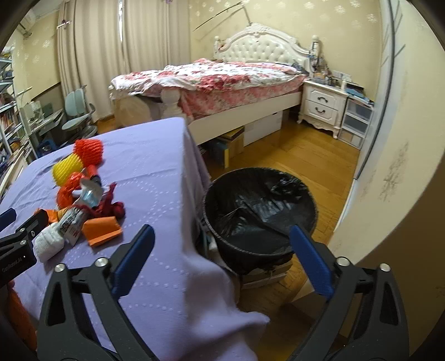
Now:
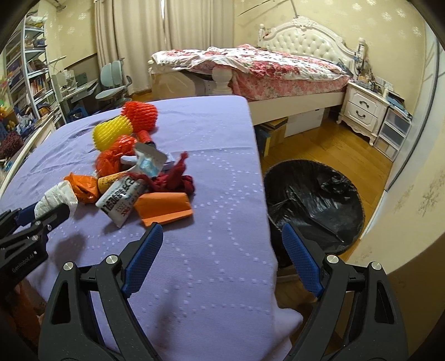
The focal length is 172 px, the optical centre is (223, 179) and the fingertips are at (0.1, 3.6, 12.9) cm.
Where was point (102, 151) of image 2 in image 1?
[61, 186]
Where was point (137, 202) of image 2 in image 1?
[83, 227]
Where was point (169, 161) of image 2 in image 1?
[106, 191]
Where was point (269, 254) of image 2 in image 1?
[180, 262]
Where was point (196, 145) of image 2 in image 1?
[131, 173]
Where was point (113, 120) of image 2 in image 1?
[67, 159]
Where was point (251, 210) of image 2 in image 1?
[166, 226]
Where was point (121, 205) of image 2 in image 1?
[72, 228]
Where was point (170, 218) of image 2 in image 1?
[106, 237]
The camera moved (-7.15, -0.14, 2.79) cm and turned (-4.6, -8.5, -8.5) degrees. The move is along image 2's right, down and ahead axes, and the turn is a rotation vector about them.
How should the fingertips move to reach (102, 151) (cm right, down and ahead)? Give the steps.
In image 1: (61, 186)
Lens distortion: too large to triangulate
Estimated depth: about 23.2 cm
Right of the camera: about -20.2 cm
Down from the camera: about -4.8 cm
Offset = (right, down, depth) - fingertips = (-20.2, -4.8, 23.2) - (0.1, 3.6, 12.9) = (-20.3, -8.4, 10.3) cm
Between the fingers? no
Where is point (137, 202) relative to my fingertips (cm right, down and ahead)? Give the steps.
In image 1: (83, 227)
Lens distortion: too large to triangulate
Estimated depth: about 15.9 cm
Right of the camera: about -8.7 cm
Down from the camera: about 2.3 cm
Offset = (right, down, depth) - fingertips = (-8.7, 2.3, 15.9) - (0.1, 3.6, 12.9) = (-8.8, -1.3, 3.0) cm
Between the fingers? no
